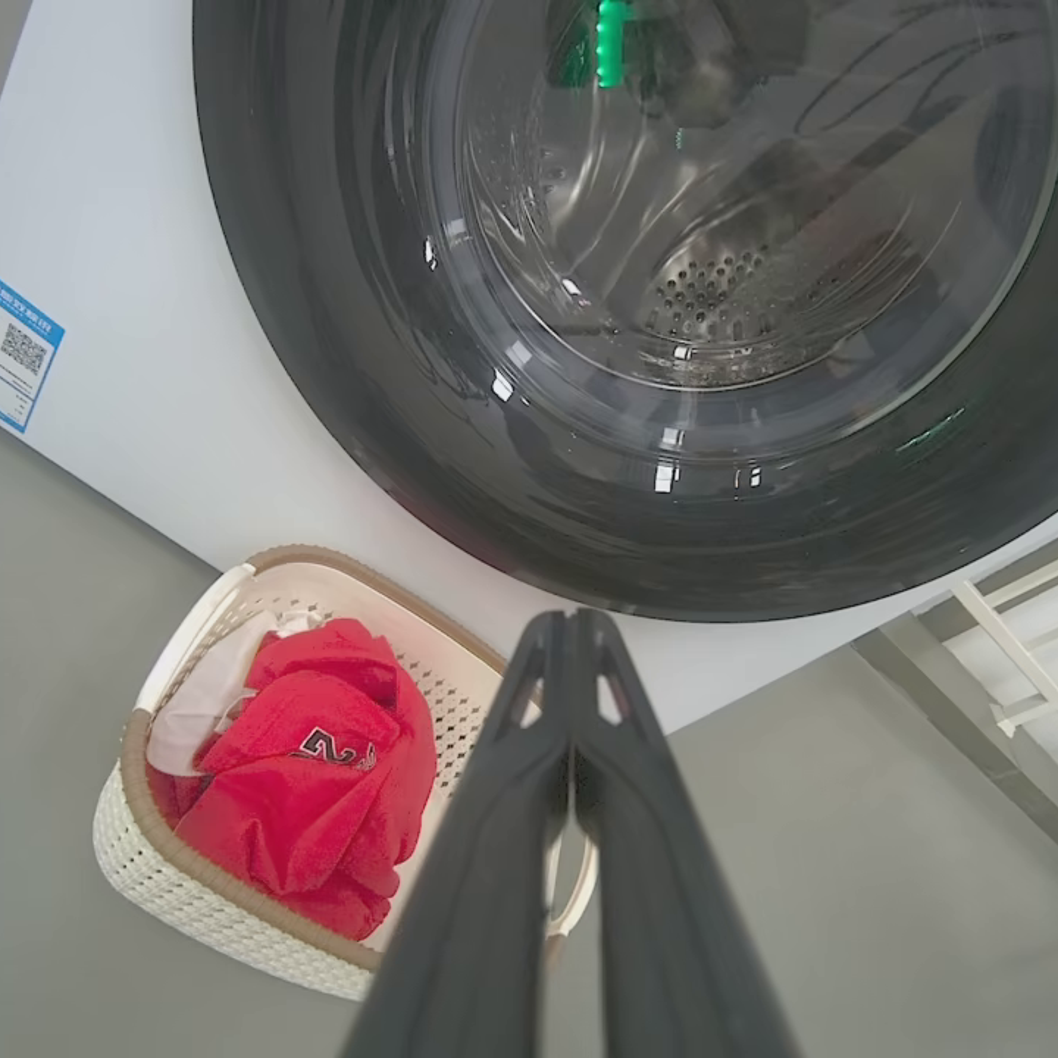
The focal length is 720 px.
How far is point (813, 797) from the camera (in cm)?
103.9
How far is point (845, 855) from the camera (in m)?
1.010
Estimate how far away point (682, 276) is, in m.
0.405
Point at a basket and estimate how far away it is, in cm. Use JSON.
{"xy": [297, 578], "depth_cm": 47.3}
